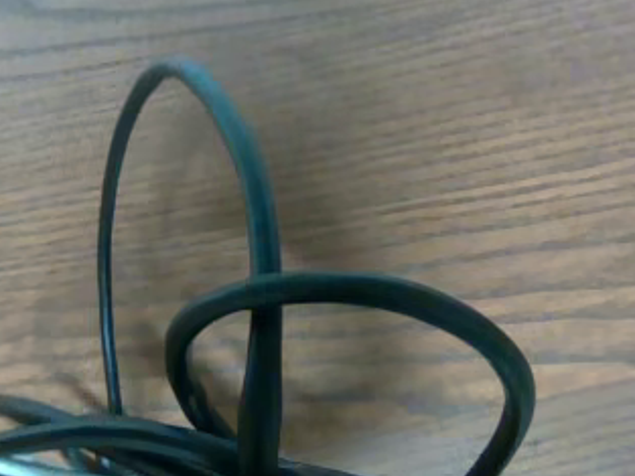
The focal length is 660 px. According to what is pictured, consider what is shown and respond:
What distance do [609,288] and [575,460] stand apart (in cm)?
7.2

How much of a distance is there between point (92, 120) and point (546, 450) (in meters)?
0.244

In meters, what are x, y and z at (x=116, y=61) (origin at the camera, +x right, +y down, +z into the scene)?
(-0.097, -0.084, 0.314)

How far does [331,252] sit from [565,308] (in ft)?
0.323

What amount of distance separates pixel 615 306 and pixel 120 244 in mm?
211

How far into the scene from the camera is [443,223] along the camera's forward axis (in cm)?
29.1

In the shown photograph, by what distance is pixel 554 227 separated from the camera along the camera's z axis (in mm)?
291

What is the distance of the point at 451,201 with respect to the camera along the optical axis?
0.965 feet

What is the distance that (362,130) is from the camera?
303 mm

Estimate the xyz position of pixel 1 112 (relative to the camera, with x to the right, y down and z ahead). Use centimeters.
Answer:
(-15.2, -6.0, 30.6)

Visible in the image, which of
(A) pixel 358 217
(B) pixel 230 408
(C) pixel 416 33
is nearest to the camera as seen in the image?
(B) pixel 230 408

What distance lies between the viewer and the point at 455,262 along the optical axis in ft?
0.939

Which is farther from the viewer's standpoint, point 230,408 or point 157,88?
point 157,88

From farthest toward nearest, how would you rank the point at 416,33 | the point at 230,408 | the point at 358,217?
the point at 416,33 → the point at 358,217 → the point at 230,408

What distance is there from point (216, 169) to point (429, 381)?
0.131m

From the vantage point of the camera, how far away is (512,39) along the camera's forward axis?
0.316m

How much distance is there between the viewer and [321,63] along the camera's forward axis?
0.313 meters

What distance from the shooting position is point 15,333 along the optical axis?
0.276 m

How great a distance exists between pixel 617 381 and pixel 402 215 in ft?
0.358

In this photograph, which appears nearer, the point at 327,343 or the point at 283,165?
the point at 327,343

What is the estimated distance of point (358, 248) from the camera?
0.288 metres

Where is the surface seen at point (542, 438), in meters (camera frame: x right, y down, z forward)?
(0.089, 0.080, 0.266)
